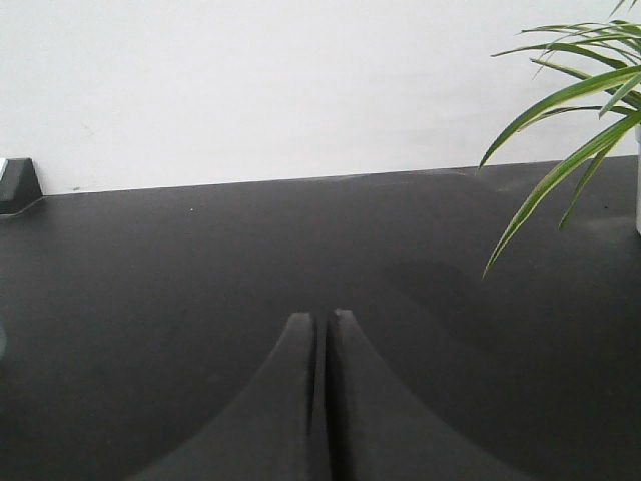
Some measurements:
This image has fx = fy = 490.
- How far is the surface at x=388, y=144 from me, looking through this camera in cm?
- 88 centimeters
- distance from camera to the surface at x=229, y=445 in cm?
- 7 centimeters
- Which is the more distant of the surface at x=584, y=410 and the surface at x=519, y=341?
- the surface at x=519, y=341
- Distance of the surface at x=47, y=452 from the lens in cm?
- 33 centimeters
